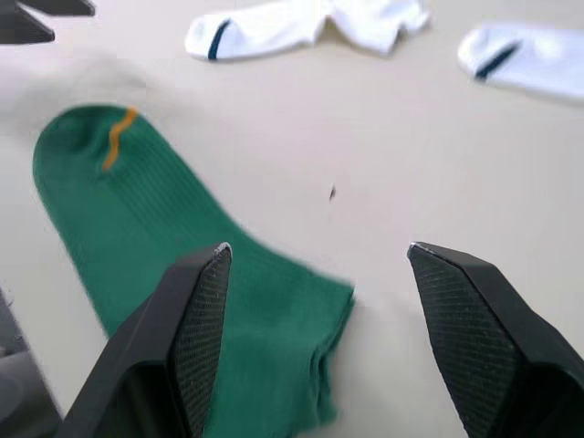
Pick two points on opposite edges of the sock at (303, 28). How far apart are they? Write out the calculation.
Actual size ≈ 22.3 cm
Edges: (188, 32), (425, 24)
Size in pixels = √((425 − 188)² + (32 − 24)²) = 237 px
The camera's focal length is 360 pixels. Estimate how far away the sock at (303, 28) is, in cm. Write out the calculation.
Distance = focal length × actual size ÷ size in pixels = 360 × 22.3 ÷ 237 = 33.9 cm
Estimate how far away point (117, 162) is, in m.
0.228
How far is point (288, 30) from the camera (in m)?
0.329
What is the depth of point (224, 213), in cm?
20.5
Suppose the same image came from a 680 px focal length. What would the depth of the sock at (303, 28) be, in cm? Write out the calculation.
Distance = focal length × actual size ÷ size in pixels = 680 × 22.3 ÷ 237 = 64.0 cm
